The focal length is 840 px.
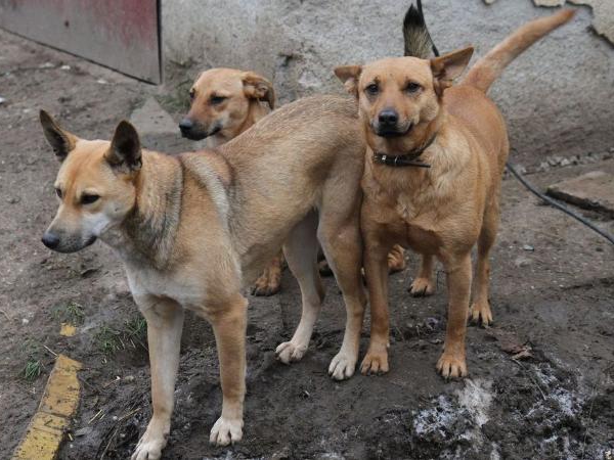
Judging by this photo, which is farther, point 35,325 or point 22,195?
point 22,195

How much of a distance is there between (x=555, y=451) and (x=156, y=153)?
2.28 metres

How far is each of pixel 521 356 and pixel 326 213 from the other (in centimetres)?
121

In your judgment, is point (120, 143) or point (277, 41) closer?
point (120, 143)

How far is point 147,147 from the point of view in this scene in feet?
21.7

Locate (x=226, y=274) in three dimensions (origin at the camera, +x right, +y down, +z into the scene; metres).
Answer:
(-0.35, 0.19, 3.59)

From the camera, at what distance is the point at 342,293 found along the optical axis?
4490 millimetres

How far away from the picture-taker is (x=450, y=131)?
3.78 meters

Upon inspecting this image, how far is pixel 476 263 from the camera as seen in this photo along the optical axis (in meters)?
4.86

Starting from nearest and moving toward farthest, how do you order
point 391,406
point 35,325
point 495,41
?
point 391,406
point 35,325
point 495,41

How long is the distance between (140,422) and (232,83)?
227 cm

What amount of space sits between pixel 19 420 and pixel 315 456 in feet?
4.84

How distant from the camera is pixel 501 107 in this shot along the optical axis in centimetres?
622

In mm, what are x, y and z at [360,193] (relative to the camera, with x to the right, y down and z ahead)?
(257, -174, 4016)

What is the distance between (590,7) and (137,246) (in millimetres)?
4152

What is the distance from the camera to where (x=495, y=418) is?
3.93m

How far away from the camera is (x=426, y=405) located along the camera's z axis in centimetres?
388

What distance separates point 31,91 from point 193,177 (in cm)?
501

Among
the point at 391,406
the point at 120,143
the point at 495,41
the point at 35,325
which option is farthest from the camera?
the point at 495,41

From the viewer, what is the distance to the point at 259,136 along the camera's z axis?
397cm

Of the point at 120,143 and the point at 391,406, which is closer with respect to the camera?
the point at 120,143

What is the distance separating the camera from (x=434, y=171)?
12.0 ft

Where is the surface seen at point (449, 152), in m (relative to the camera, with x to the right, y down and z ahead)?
(0.63, -0.34, 3.70)
